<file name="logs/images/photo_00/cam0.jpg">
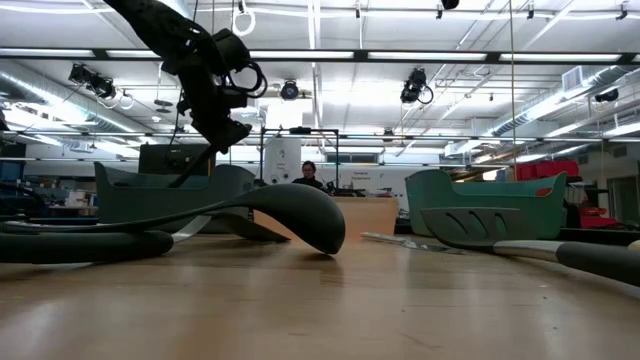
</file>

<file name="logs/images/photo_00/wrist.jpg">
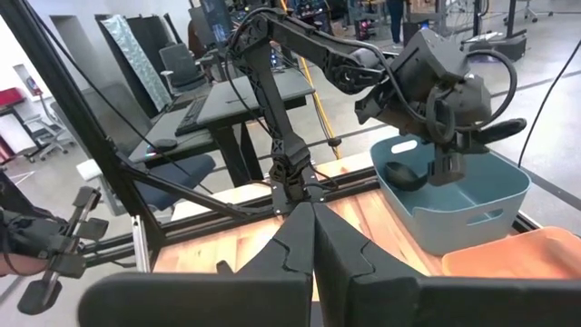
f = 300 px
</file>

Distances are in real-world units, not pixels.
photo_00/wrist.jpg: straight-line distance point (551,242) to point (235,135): 96.2 cm.
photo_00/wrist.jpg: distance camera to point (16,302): 194.1 cm.
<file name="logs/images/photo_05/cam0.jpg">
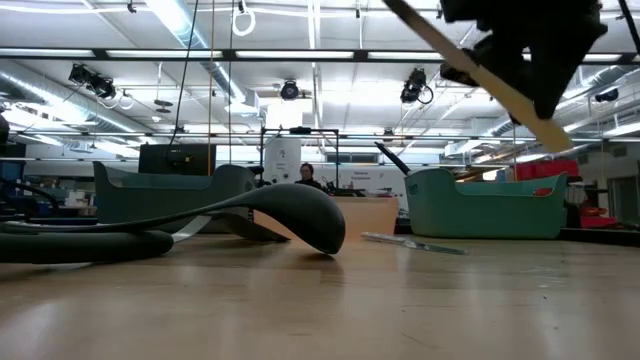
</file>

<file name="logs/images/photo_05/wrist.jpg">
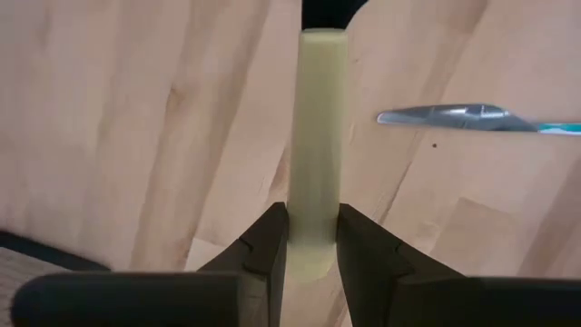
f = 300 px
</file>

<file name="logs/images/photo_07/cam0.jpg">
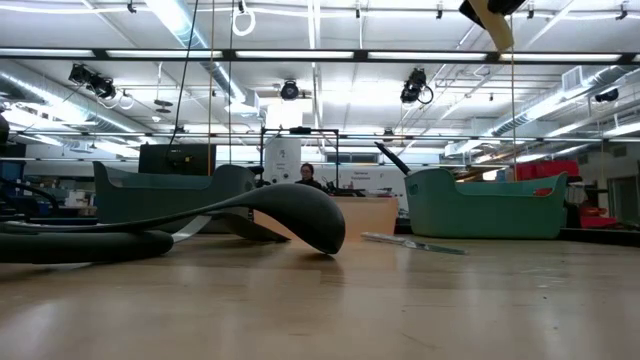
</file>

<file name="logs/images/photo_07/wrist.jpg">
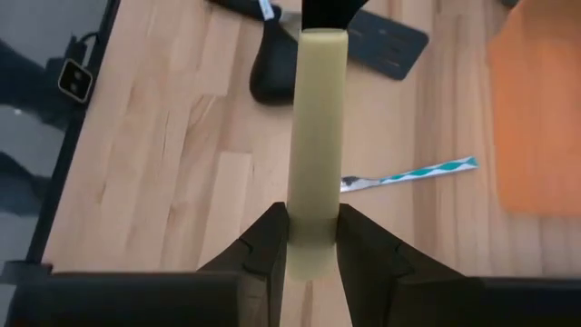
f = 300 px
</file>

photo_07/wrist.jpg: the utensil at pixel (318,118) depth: 8.5 cm.
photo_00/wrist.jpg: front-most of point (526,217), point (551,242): Point (551,242).
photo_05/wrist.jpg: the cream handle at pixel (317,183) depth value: 9.1 cm.
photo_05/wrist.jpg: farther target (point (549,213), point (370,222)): Point (549,213).
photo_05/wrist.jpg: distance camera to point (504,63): 19.7 cm.
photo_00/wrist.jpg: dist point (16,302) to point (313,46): 260.1 cm.
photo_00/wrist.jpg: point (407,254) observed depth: 53.0 cm.
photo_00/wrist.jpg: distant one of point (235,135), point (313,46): Point (235,135).
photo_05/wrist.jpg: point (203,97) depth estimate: 21.2 cm.
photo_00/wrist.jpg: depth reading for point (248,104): 111.6 cm.
